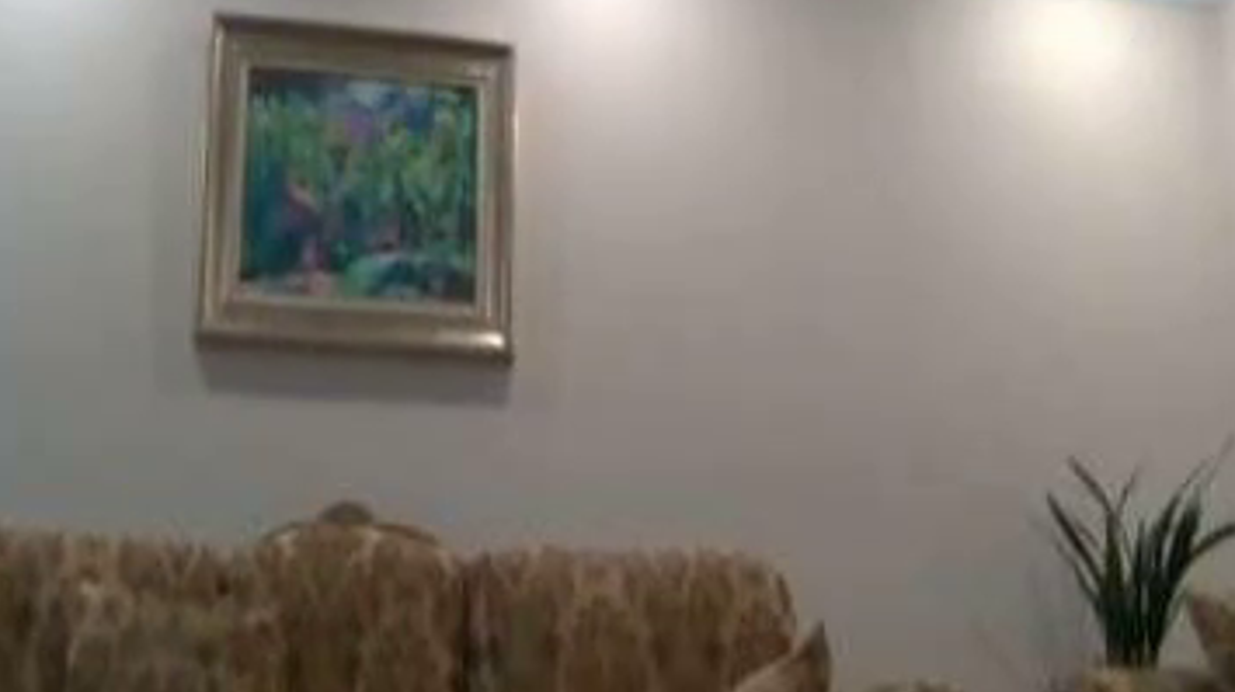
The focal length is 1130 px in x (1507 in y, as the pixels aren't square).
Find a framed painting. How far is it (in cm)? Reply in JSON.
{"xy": [360, 147], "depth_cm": 292.6}
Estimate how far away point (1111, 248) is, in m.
3.270
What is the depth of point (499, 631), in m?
2.500
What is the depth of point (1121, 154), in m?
3.328
